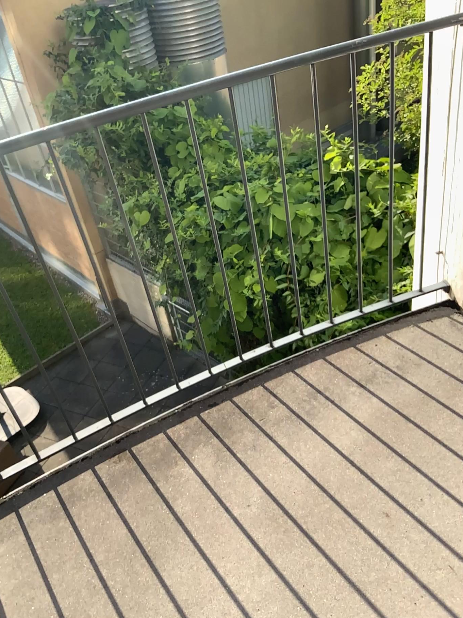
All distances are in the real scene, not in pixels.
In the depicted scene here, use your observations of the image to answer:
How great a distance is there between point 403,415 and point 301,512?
1.55 ft

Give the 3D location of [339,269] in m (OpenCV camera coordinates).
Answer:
(0.83, -0.30, 4.23)

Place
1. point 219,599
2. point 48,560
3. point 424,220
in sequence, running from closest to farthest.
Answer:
point 219,599
point 48,560
point 424,220

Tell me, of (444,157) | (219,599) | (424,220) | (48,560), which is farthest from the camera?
(424,220)

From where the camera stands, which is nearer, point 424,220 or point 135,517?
point 135,517

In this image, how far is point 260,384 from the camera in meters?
1.96

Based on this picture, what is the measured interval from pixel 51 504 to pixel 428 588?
1089 mm

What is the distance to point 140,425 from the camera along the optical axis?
1.91 meters

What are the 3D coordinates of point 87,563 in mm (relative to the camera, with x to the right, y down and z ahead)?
(-396, 697, 1511)

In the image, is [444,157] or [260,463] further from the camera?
[444,157]

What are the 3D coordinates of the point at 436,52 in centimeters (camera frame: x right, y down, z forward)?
(71, -88, 188)

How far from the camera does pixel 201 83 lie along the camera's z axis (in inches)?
57.6

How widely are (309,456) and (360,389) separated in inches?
12.6

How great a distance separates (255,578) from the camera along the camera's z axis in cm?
141

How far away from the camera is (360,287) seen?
13.6 ft

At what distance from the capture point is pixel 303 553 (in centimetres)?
145

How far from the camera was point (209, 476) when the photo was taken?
1683 mm

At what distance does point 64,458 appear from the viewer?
1.83 metres

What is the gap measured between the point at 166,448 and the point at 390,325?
96 cm

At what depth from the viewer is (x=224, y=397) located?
195 cm

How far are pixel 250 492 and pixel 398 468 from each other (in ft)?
1.43

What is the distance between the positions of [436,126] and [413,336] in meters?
0.76
